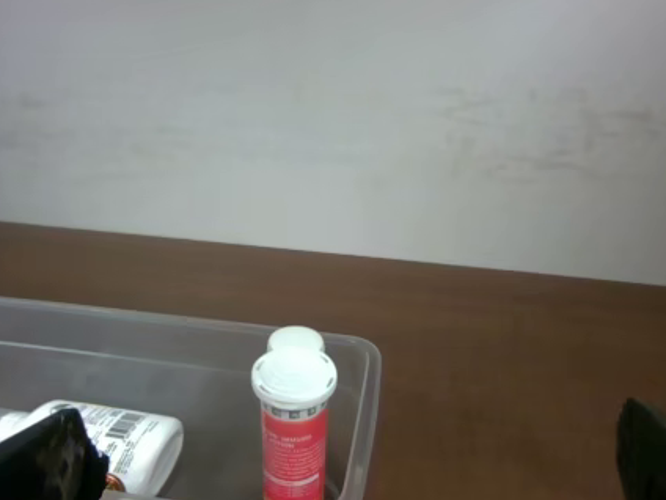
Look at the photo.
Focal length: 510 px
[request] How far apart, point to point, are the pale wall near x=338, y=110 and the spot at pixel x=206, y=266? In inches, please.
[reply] 9.6 in
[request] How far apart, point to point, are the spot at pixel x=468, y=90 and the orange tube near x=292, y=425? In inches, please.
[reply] 18.4 in
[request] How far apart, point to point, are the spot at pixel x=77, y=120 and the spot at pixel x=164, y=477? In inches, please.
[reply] 20.4 in
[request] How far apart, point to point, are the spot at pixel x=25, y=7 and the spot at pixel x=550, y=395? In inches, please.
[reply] 28.5 in
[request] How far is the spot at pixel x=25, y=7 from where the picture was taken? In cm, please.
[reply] 62.0 cm
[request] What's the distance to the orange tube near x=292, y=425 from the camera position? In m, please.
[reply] 0.197 m
